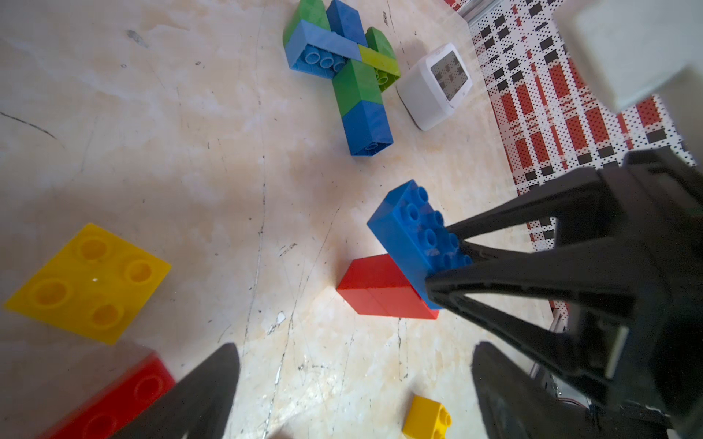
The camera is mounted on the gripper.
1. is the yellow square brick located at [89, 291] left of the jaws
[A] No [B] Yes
[B] Yes
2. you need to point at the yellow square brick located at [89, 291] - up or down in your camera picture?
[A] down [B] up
[B] up
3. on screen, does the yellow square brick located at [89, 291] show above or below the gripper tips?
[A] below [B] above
[B] above
